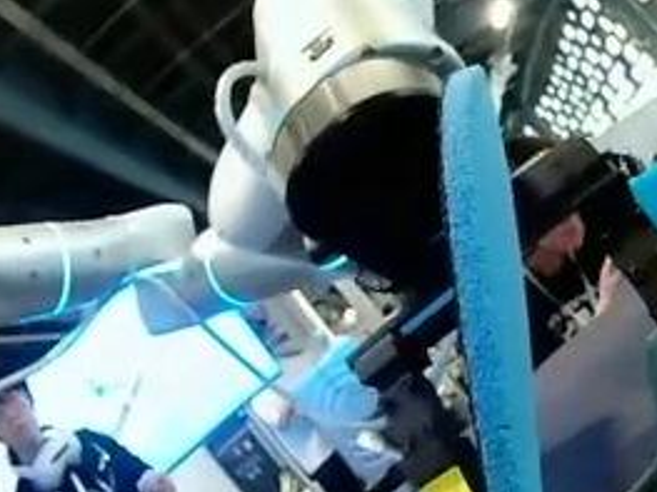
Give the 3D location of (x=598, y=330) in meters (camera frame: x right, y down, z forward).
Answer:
(0.385, 0.120, 0.677)

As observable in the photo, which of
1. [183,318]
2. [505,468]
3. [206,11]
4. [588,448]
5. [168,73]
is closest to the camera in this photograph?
[505,468]

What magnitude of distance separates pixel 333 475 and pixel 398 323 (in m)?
3.40

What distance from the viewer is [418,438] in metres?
0.18

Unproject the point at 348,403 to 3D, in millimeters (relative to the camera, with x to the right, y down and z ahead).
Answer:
(94, 914, 3024)

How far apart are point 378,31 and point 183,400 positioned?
181.3 cm

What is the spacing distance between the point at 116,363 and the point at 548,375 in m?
1.66

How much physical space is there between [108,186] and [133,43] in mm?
1664

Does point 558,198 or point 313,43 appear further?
point 313,43

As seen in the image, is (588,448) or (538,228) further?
(588,448)

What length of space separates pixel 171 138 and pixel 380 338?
281.75 inches

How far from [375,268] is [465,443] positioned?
3.13 inches

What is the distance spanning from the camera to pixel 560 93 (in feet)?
24.86

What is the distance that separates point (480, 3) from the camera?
718.5 cm

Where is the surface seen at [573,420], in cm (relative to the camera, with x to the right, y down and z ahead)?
(22.9, 16.8, 44.2)

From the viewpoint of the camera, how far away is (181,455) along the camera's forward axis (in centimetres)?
178.0

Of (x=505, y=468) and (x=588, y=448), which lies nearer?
(x=505, y=468)

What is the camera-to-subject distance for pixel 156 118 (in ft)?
20.88

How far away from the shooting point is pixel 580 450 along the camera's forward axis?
368 mm

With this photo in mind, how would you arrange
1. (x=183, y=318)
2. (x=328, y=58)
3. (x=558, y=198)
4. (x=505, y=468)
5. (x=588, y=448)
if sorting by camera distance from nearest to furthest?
1. (x=505, y=468)
2. (x=558, y=198)
3. (x=328, y=58)
4. (x=588, y=448)
5. (x=183, y=318)

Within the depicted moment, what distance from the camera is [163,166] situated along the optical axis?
666.8cm

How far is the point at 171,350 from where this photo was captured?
1.90m

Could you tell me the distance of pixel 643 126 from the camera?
6365 millimetres
